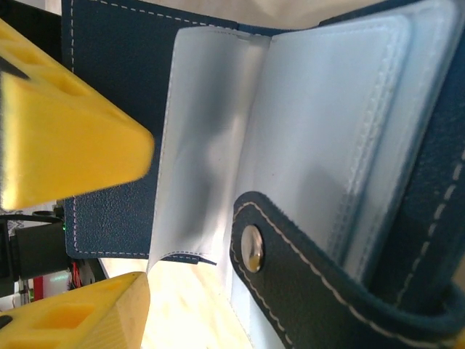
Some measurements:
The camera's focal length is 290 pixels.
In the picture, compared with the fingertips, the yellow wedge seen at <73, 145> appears higher.
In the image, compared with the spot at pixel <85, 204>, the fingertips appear lower.
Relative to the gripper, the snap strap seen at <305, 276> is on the right.
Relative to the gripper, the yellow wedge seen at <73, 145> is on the left.
